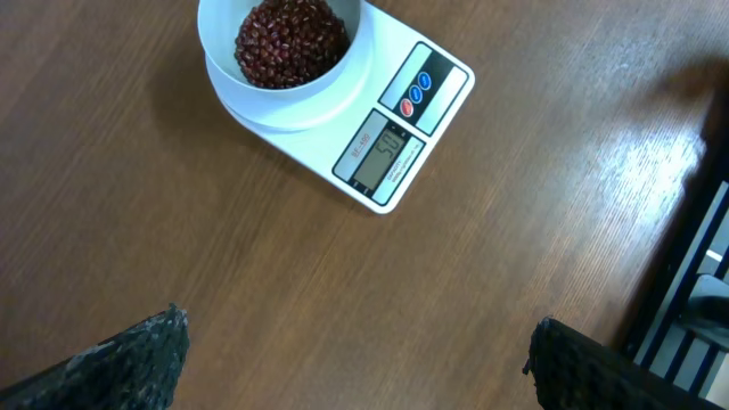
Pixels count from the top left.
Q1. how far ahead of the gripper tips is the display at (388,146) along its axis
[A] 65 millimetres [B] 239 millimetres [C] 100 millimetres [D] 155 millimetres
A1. [B]

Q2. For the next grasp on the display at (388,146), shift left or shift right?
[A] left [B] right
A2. [B]

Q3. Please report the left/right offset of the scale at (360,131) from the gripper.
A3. left: 4 millimetres

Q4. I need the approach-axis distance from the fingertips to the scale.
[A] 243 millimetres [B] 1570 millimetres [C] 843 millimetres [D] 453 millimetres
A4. [A]

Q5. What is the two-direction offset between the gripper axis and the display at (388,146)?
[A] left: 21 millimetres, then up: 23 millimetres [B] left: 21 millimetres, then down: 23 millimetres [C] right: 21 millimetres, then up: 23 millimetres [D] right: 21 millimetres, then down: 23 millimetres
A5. [D]

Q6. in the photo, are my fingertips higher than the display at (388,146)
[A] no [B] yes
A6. [A]

